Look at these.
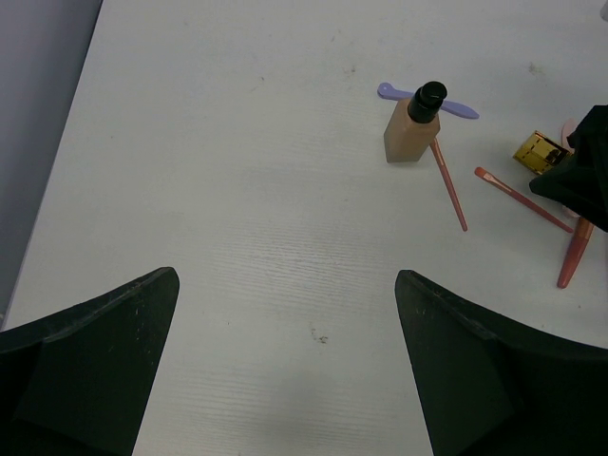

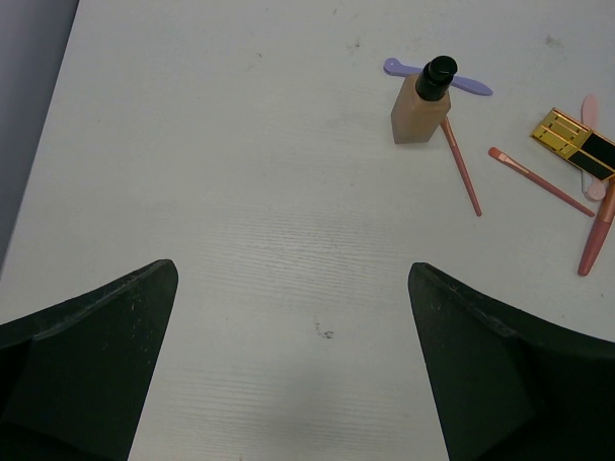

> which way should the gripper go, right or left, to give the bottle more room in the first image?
left
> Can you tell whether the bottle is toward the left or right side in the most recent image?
right
